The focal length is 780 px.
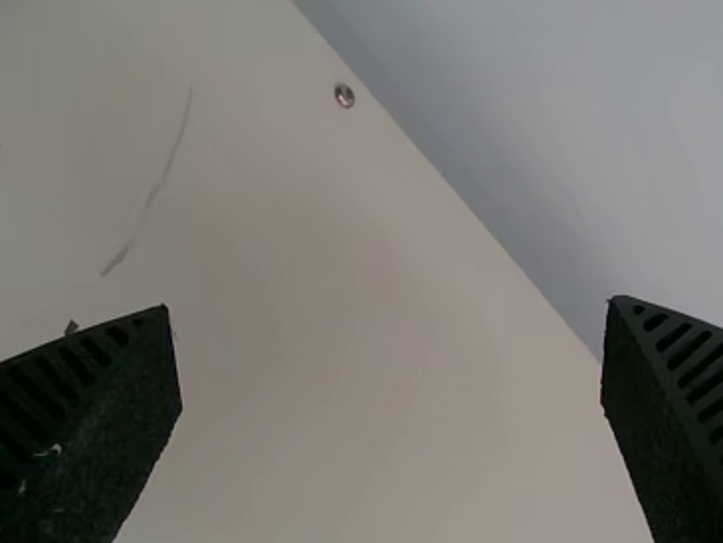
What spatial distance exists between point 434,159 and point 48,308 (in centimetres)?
31.3

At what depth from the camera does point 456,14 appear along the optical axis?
18.59 inches

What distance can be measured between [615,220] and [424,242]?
0.16 meters

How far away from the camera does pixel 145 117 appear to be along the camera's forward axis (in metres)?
0.36

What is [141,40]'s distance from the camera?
37.3 centimetres

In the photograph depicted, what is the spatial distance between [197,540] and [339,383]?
10.9 cm

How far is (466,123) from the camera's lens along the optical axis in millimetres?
525

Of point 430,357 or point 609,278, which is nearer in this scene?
point 430,357

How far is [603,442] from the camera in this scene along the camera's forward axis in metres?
0.55

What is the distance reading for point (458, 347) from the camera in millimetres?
469

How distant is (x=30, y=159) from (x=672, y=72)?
0.35 metres

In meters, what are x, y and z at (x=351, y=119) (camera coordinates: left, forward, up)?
(0.005, 0.458, 0.087)

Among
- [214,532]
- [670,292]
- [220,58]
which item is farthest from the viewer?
[670,292]

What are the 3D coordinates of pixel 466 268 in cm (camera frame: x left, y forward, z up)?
(-6.8, 49.5, 0.2)

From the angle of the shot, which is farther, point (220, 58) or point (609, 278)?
point (609, 278)

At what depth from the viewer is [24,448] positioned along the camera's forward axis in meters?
0.10

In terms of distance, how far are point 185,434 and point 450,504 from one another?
169mm

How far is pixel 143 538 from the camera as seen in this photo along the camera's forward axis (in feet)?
1.00

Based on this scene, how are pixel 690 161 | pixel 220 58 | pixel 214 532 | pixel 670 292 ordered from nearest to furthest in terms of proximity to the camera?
1. pixel 214 532
2. pixel 220 58
3. pixel 690 161
4. pixel 670 292

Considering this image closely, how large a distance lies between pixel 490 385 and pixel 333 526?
155 millimetres

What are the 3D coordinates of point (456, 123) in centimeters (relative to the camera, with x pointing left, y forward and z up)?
(-6.5, 52.8, 9.9)

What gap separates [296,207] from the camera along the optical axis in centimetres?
41.0

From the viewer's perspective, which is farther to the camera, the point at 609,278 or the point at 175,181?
the point at 609,278
